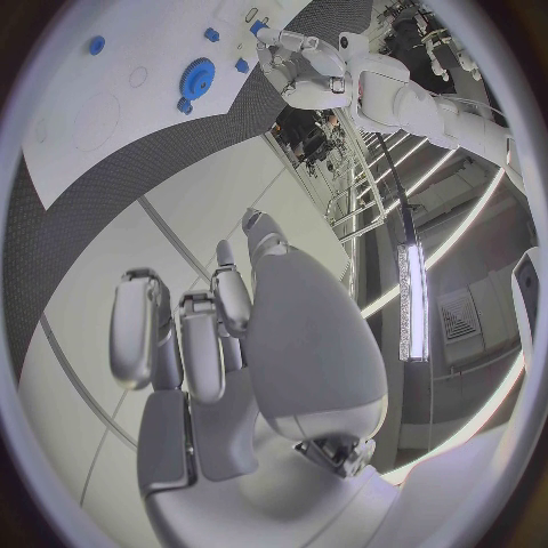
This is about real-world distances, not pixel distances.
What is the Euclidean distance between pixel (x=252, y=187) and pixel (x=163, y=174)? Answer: Approx. 916 mm.
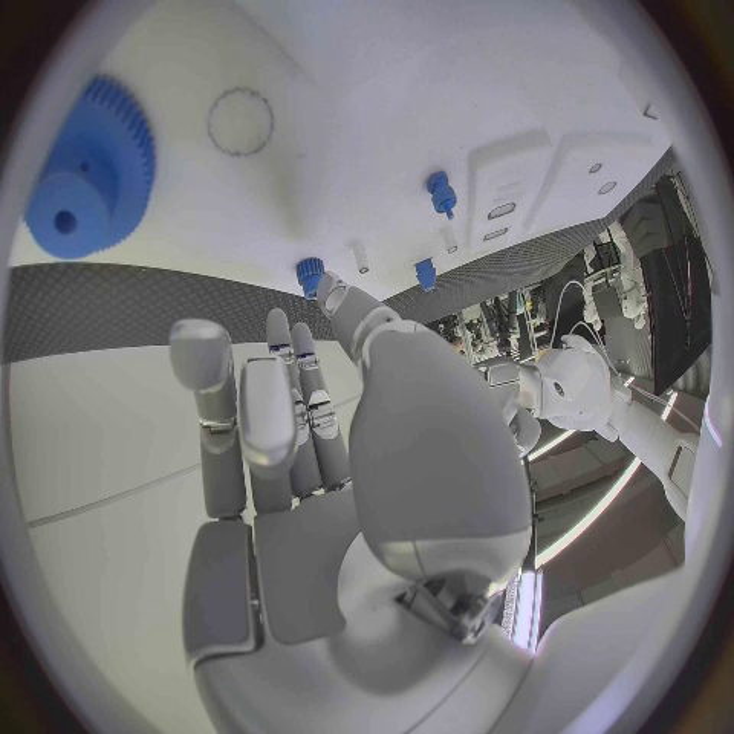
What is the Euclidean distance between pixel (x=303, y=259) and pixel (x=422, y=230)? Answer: Approx. 94 mm.
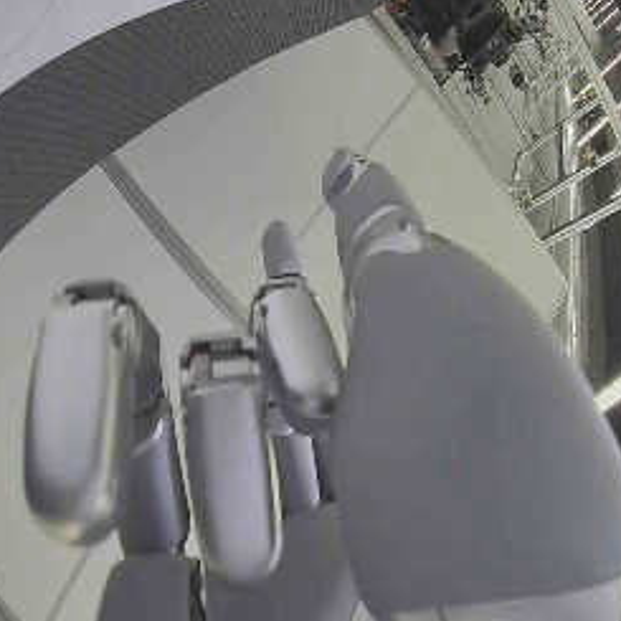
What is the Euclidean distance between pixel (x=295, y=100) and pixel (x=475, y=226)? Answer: Approx. 771 mm.
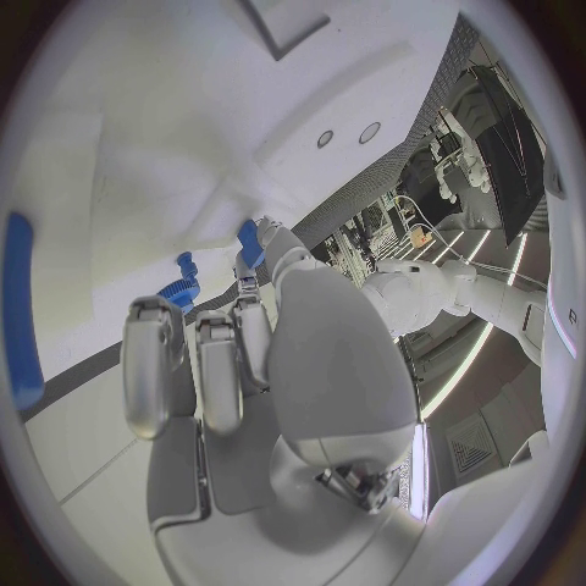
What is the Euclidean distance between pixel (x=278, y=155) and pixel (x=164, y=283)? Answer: Approx. 136 mm.
